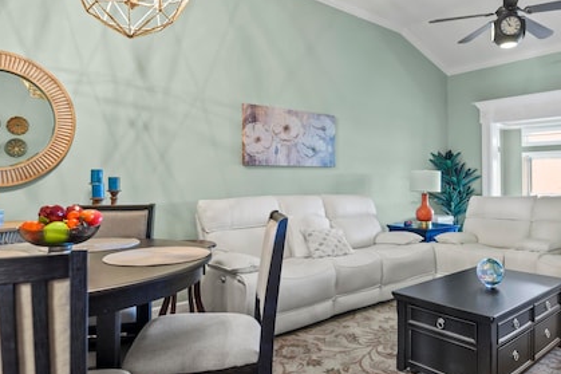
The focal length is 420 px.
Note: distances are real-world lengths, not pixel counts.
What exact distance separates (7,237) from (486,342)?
2819mm

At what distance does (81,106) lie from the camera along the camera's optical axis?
3.45m

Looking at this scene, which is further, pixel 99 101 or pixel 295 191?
pixel 295 191

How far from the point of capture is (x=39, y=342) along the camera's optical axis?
103cm

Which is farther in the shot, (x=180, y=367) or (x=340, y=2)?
(x=340, y=2)

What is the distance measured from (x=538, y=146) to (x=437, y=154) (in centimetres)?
260

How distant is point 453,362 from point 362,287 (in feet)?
4.40

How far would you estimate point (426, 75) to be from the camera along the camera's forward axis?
6068mm

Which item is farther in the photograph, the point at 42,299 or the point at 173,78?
the point at 173,78

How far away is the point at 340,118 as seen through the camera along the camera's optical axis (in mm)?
5030

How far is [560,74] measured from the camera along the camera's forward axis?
5.13 meters

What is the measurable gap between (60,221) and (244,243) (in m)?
2.09

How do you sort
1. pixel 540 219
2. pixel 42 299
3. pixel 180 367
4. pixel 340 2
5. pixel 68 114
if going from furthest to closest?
pixel 340 2 → pixel 540 219 → pixel 68 114 → pixel 180 367 → pixel 42 299

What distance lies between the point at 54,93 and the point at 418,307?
2.96 metres

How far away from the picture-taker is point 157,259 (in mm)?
1846

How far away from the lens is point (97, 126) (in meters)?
3.52

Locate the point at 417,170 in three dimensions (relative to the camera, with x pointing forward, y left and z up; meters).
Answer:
(5.61, -1.88, 0.22)

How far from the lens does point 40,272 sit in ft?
3.25

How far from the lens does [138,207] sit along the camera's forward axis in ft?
9.24

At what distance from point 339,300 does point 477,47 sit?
432cm

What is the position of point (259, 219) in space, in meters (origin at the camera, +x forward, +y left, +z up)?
(3.89, 0.18, -0.28)

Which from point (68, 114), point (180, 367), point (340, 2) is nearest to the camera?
point (180, 367)

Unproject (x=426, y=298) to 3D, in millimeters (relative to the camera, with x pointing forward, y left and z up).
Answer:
(2459, -871, -660)
